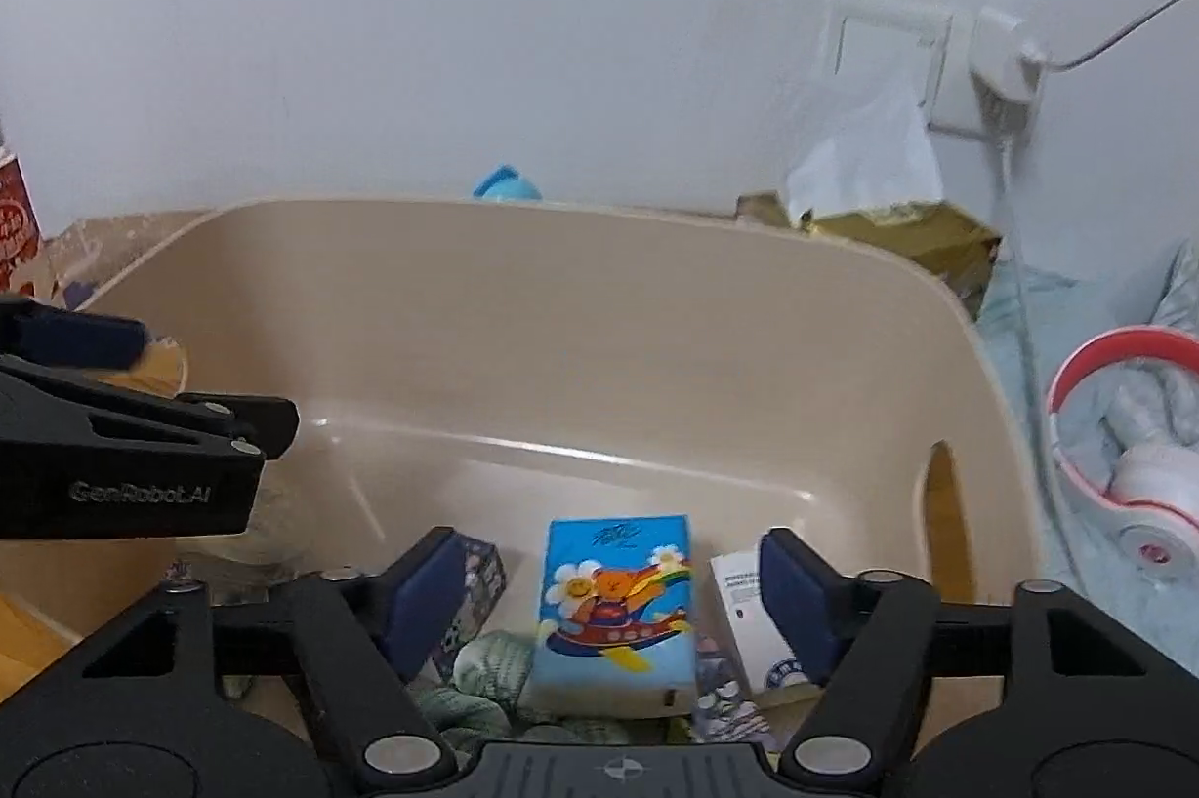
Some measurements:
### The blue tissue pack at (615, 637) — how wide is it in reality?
46 millimetres.

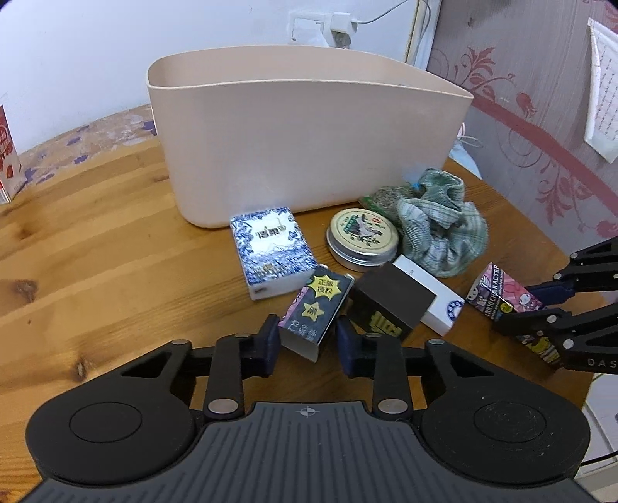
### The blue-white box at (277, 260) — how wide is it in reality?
46 millimetres.

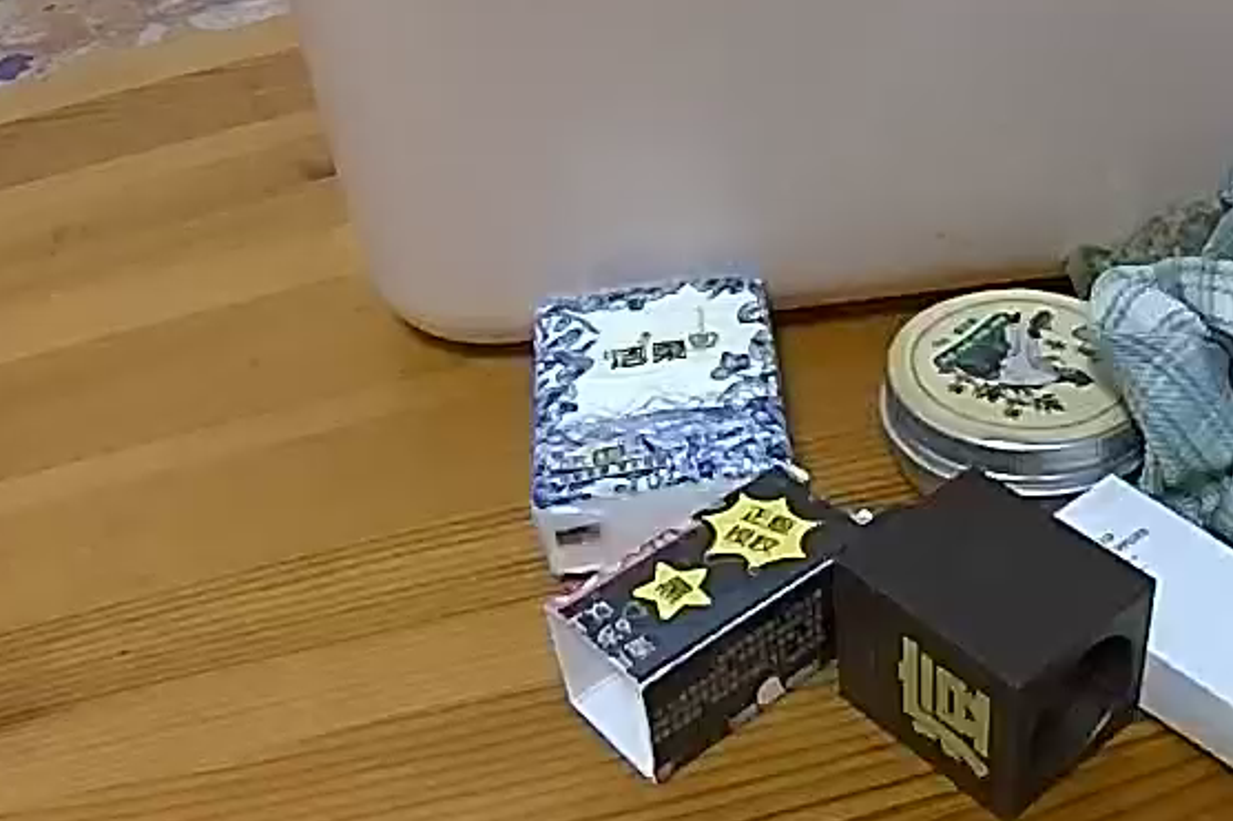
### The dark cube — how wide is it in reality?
52 millimetres.

